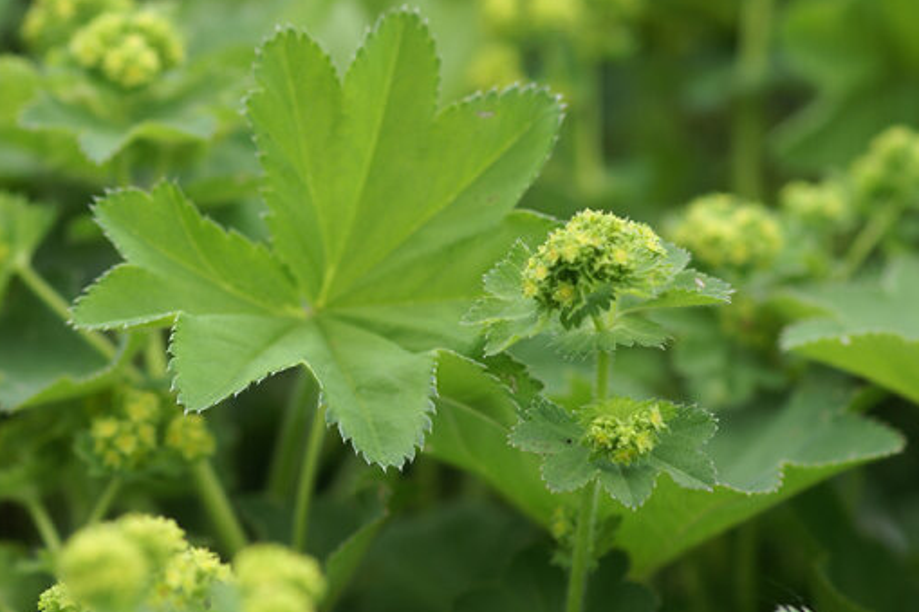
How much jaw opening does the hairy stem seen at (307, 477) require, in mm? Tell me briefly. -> 3 mm wide.
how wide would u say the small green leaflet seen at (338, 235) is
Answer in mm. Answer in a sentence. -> It measures about 68 mm.
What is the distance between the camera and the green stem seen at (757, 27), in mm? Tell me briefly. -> 430 mm from the camera.
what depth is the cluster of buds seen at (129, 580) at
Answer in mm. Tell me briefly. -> Approximately 216 mm.
